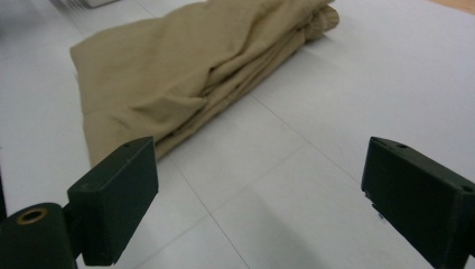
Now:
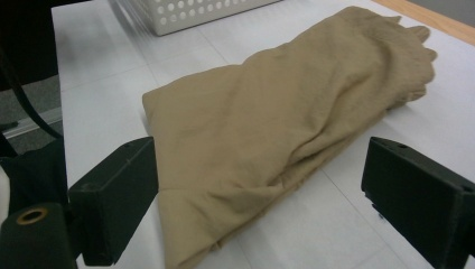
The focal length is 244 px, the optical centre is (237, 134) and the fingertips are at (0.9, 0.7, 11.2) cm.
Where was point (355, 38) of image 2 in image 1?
out of view
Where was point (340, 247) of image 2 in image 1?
[267, 150]
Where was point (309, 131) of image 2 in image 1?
[228, 52]
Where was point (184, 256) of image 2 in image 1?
[104, 156]
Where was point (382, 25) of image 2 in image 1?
out of view
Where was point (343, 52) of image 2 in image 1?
out of view
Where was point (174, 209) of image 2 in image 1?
[96, 125]
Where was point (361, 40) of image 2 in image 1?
out of view
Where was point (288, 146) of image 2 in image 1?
[209, 65]
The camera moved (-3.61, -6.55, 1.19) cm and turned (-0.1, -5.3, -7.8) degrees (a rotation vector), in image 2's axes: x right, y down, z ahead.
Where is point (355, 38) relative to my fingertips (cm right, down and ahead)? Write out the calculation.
Match in image 1: out of view, so can't triangulate
Depth ~ 24.0 cm
Right of the camera ~ 11.8 cm
Down from the camera ~ -9.5 cm
Offset = (right, down, depth) - fingertips = (11.8, -9.5, 24.0) - (0.9, 0.7, 11.2) = (10.9, -10.2, 12.8) cm
Would the fingertips close on that exact spot? no
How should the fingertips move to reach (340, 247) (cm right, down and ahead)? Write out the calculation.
Match in image 1: (267, 150)
Lens distortion: small
Without the rotation = (267, 150) rotated by (0.1, 5.3, 7.8) degrees = (288, 155)
Parallax in y = 155 - 247 = -92 px
Pixels from centre = 155 - 134 = 21 px
Depth = (focal length * move down - pixels from centre * move ahead) / parallax = (244 * (-6.55) - 21 * 1.19) / (-92) = (-1598.2 - 24.99) / (-92) = -1623.19 / (-92) = 17.6 cm
Right of the camera = (x - centre x) * depth / focal length = (340 - 237) * 17.6 / 244 = 7.4 cm
Down from the camera = (y - centre y) * depth / focal length = (247 - 134) * 17.6 / 244 = 8.2 cm
Offset = (right, down, depth) - fingertips = (7.4, 8.2, 17.6) - (0.9, 0.7, 11.2) = (6.5, 7.5, 6.4) cm
Would the fingertips close on that exact spot? no
